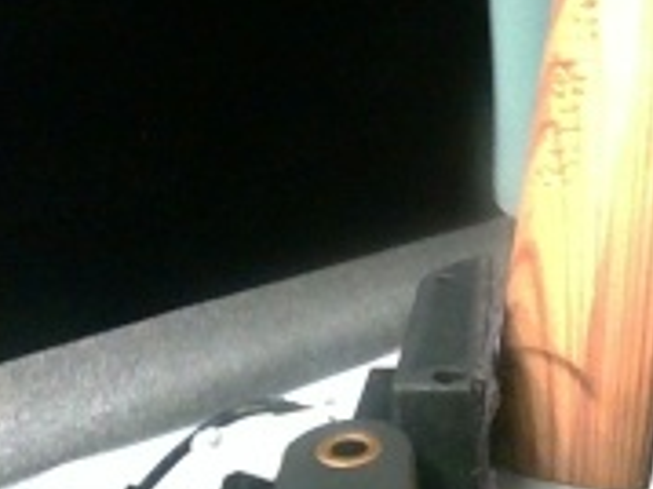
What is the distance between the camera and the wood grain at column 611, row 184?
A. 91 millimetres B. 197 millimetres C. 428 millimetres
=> A
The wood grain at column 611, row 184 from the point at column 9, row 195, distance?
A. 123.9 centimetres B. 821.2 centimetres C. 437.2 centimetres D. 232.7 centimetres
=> A
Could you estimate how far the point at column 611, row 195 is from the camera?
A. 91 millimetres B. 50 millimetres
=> A
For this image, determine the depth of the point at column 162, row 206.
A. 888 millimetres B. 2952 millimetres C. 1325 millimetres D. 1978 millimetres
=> C
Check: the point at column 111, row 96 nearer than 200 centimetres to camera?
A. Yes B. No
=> A
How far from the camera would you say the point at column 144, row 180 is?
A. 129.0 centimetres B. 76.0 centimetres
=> A
